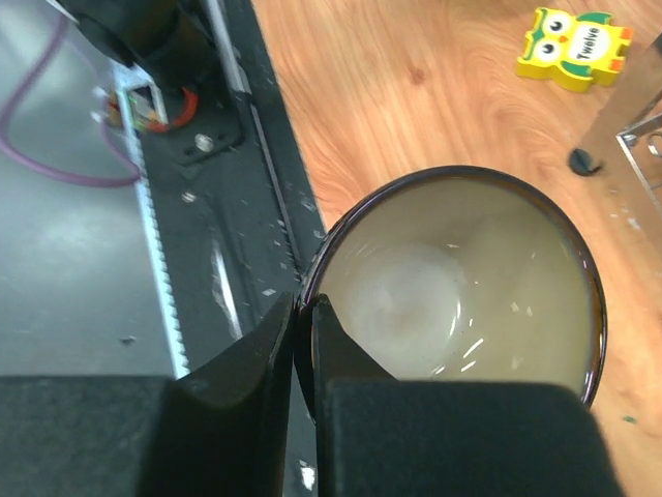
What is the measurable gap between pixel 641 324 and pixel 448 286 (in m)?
0.198

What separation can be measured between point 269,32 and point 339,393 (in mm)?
446

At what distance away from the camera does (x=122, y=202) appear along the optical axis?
0.424m

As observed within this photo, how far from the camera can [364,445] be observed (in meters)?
0.031

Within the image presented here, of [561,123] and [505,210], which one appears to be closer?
[505,210]

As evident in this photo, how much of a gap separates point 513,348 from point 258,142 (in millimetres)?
295

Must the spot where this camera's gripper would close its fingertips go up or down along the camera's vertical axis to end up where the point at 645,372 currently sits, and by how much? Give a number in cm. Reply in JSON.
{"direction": "down", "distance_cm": 6.3}

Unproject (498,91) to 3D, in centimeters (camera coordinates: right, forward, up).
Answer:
(13.3, 35.4, 12.4)

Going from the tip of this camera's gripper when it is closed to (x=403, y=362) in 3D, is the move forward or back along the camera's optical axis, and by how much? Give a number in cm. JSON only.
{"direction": "forward", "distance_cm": 4.0}

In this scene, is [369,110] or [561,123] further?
[369,110]

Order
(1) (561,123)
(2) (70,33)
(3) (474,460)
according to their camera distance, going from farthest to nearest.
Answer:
(2) (70,33), (1) (561,123), (3) (474,460)

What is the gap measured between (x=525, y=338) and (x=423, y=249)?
0.176 ft

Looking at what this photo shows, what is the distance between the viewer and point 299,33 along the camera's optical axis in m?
0.410

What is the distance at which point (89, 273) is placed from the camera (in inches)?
16.51

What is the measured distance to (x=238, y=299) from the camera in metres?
0.376

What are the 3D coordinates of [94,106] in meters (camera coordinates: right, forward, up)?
(-0.246, 0.454, 0.148)

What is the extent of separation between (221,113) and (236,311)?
182mm

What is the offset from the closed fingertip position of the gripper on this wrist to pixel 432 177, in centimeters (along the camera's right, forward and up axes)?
(4.2, -0.4, 4.2)

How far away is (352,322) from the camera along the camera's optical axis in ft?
0.581

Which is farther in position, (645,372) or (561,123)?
(561,123)

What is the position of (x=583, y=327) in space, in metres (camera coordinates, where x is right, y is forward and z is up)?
(0.093, 0.164, -0.029)

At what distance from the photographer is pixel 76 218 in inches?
17.12

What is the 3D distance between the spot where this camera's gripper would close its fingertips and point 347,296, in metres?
0.027

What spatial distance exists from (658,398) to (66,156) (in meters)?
0.547

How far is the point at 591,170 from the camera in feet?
1.047

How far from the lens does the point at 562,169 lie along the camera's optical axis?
331 mm

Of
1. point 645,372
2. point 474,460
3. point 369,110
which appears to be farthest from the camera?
point 369,110
